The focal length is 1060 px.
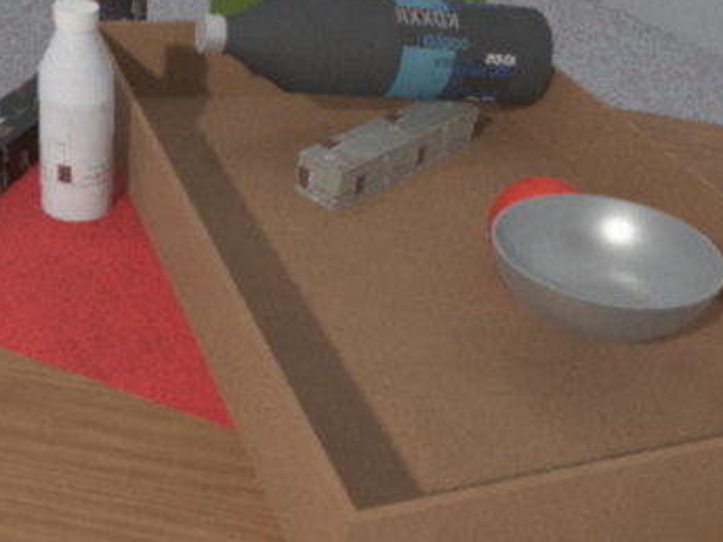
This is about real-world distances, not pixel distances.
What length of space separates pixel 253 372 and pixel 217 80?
0.48 m

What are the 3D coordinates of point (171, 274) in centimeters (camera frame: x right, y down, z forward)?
(-13.2, 0.2, 72.7)

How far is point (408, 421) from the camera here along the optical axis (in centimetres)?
64.3

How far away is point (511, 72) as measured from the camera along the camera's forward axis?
930 mm

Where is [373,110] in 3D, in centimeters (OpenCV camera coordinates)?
(1.0, -15.4, 101.3)

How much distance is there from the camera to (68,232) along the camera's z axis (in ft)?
2.52

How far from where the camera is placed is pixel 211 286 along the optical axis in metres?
0.64

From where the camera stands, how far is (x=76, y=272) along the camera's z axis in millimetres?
728

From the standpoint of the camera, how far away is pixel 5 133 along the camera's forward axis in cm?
79.8

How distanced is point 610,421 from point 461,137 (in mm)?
360

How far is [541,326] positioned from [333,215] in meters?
0.19

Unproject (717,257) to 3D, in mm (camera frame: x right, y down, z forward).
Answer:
(224, -9, 680)

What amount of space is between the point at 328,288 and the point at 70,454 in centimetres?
23.5

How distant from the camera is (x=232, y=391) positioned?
0.62 meters

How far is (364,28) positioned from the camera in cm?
85.7

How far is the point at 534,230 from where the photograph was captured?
732 millimetres

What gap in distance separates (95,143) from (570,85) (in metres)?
0.43
